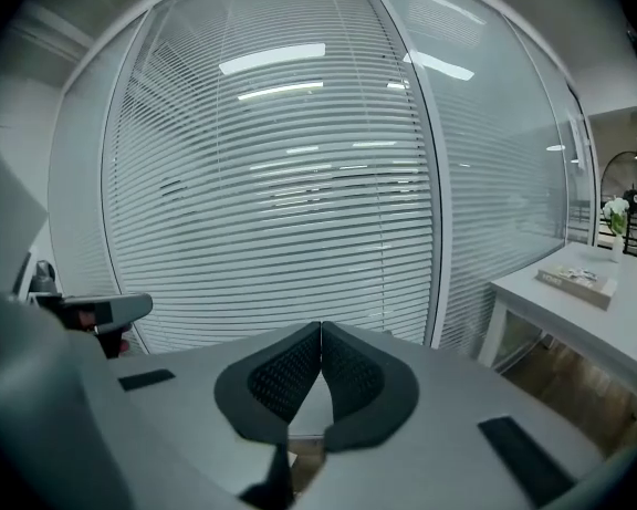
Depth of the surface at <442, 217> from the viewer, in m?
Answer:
~0.336m
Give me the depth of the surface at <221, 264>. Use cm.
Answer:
~37.2cm
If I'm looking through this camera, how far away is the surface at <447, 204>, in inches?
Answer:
~12.9in
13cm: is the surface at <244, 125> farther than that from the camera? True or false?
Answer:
true
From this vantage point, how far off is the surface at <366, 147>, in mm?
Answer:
~311mm
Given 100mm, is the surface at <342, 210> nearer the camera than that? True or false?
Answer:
false
